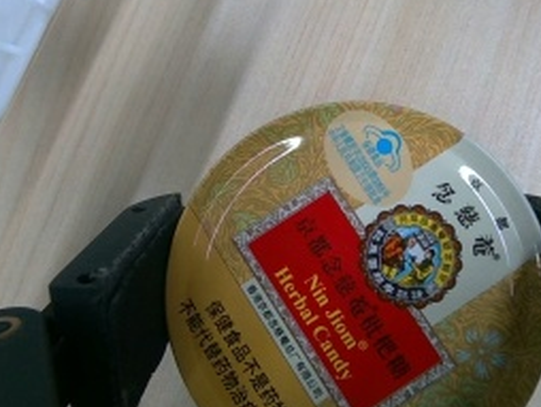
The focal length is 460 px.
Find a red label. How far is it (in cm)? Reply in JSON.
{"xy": [363, 333], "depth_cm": 7.8}
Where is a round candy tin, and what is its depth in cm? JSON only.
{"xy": [361, 282], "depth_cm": 7.8}
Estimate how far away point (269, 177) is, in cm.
8.0
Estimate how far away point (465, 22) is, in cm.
13.8
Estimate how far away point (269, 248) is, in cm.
7.9
